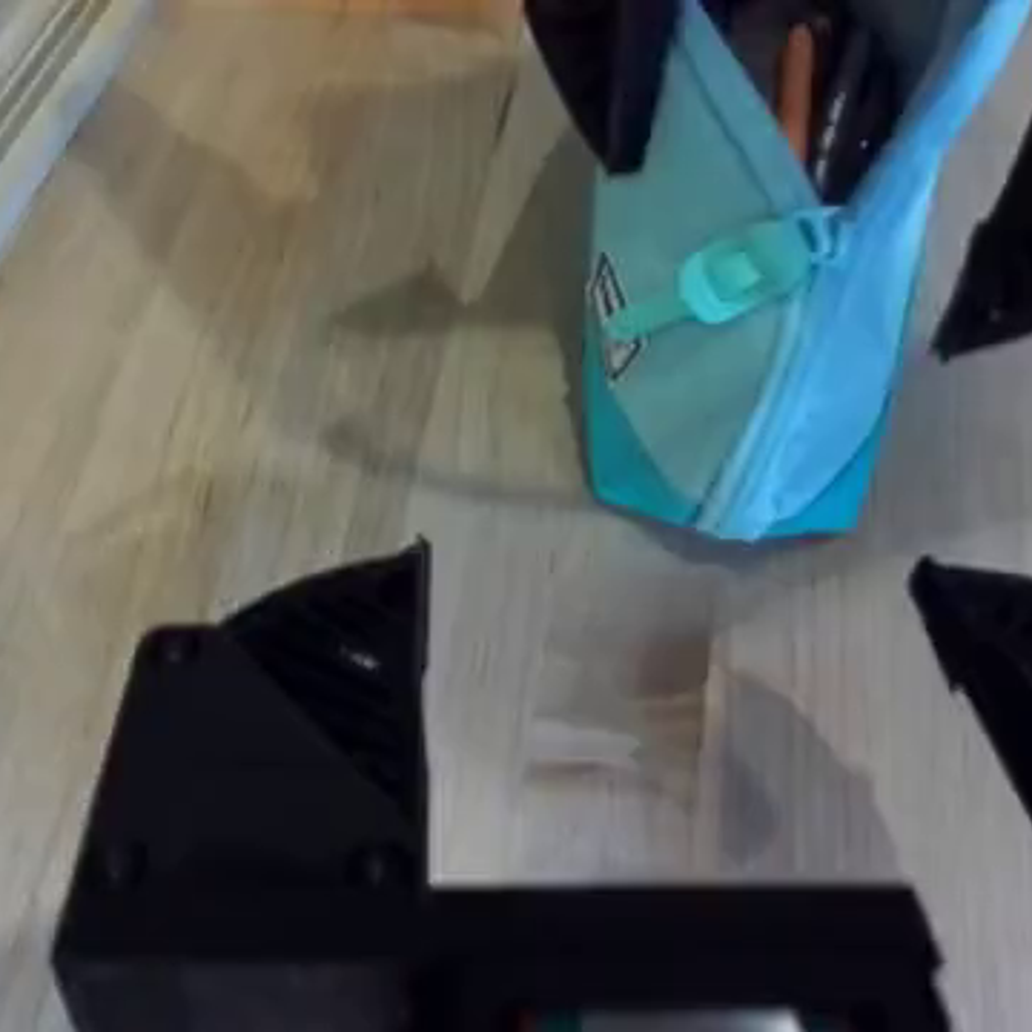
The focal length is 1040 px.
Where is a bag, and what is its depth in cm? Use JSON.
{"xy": [752, 285], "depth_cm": 23.9}
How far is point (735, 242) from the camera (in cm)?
23.9
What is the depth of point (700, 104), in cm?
24.6
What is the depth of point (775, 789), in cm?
27.8
